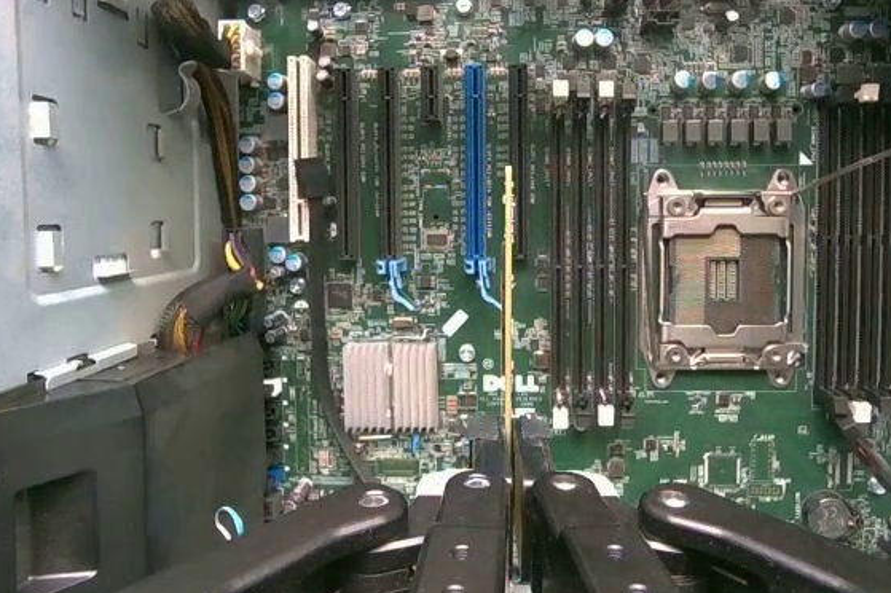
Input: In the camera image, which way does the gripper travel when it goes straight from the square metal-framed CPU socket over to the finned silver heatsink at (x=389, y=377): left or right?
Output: left
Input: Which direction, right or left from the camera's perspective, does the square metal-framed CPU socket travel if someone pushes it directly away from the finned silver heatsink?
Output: right
